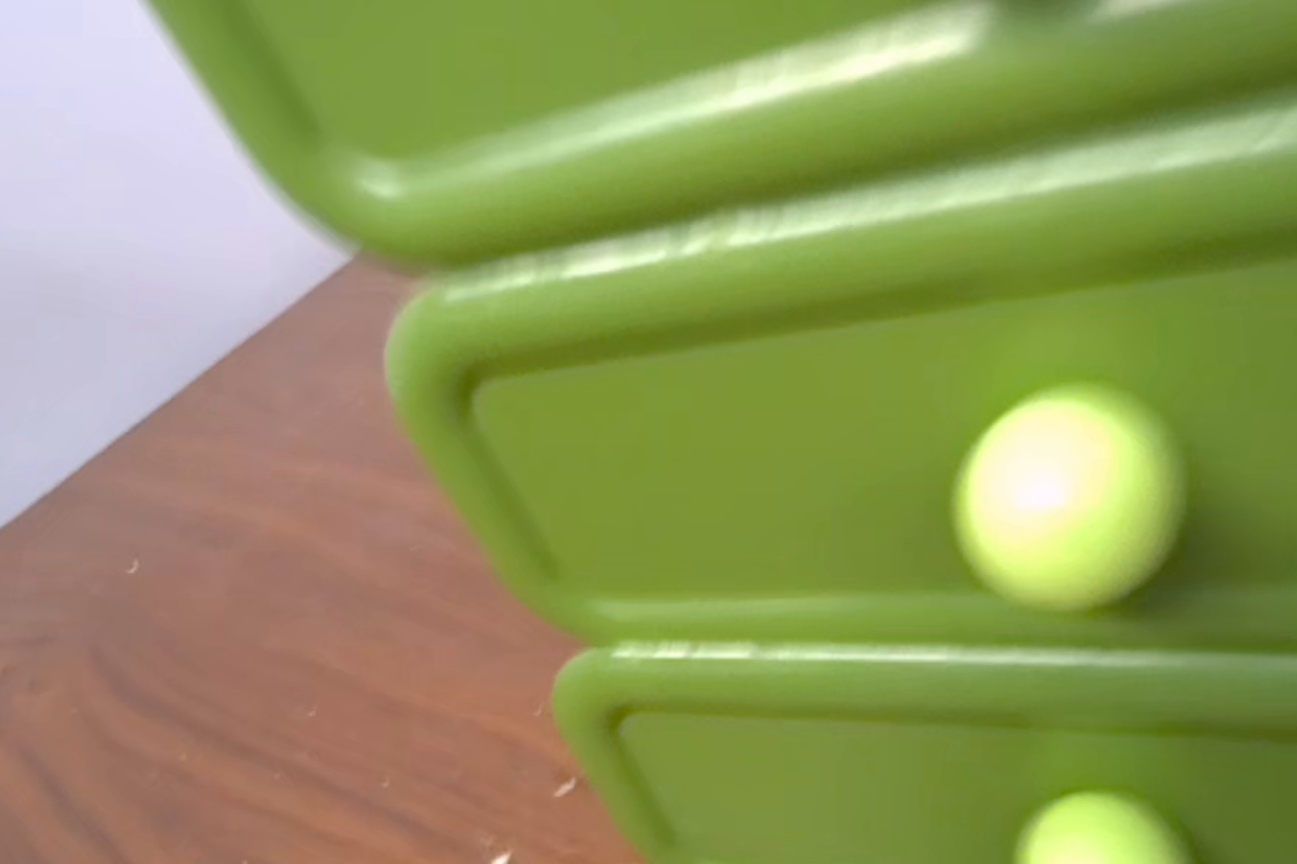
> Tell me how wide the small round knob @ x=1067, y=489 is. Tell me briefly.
The true width of the small round knob @ x=1067, y=489 is 23 mm.
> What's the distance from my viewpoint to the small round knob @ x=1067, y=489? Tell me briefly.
The depth of the small round knob @ x=1067, y=489 is 102 mm.
